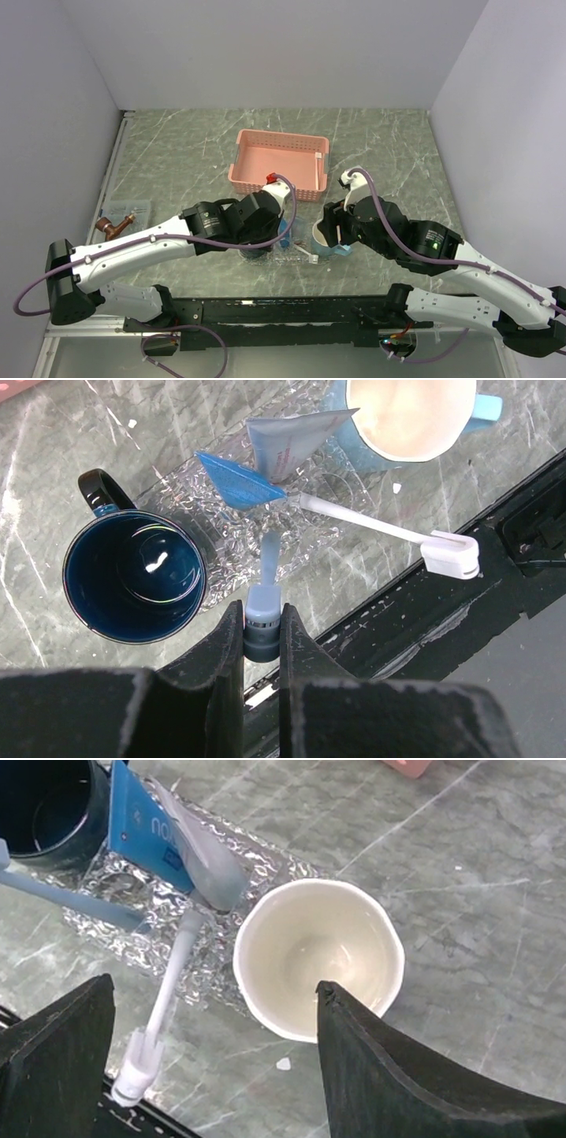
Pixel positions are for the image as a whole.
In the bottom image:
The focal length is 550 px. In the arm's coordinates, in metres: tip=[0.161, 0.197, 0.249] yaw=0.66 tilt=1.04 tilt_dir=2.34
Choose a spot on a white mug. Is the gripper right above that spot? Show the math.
White mug: pixel (318, 955)
Where the gripper would land: (268, 999)
Error right in the image ≈ 0.025 m
Error up in the image ≈ 0.027 m
Image right, in the arm's axes = (cos(yaw), sin(yaw)) = (cos(0.66), sin(0.66)) = (0.790, 0.613)
Image up, in the arm's axes = (-sin(yaw), cos(yaw)) = (-0.613, 0.790)
Move = error right * image right + error up * image up = 0.025 * (0.790, 0.613) + 0.027 * (-0.613, 0.790) = (0.003, 0.037) m
Target = tip + move = (0.161, 0.197) + (0.003, 0.037) = (0.164, 0.234) m
Length of the move = sqrt(0.003^2 + 0.037^2) = 0.037 m
Lined up (within 0.02 m)? 0.037 >= 0.02, so no
